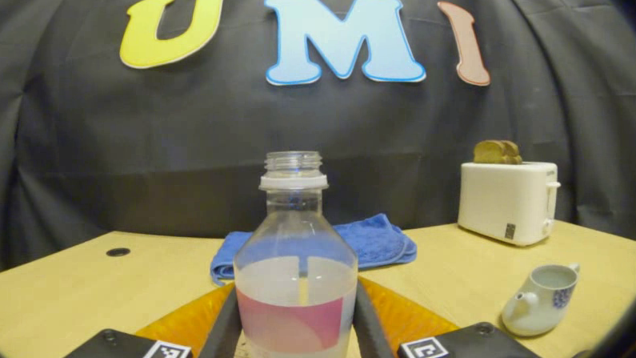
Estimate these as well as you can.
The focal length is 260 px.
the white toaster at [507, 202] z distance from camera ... 15.7 in
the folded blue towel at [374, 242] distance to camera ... 17.8 in
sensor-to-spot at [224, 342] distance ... 3.2 in
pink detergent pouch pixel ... Pink detergent pouch not visible
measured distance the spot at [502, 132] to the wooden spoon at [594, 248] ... Wooden spoon not visible
